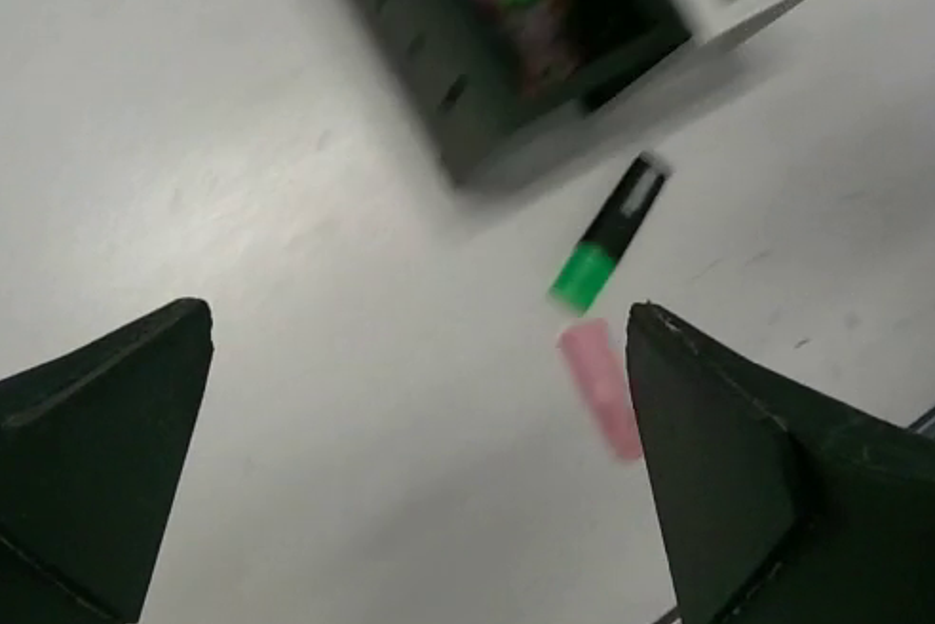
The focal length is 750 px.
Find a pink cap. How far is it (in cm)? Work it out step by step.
Location: (593, 360)
Edge pixels: (579, 323), (630, 460)
Size in pixels = √((630 − 579)² + (460 − 323)²) = 146 px
Real size ≈ 8.7 cm
Depth = focal length × real size ÷ size in pixels = 750 × 8.7 ÷ 146 = 44.7 cm
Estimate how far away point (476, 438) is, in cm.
42.7
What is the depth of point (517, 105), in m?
0.319
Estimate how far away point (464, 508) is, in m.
0.422
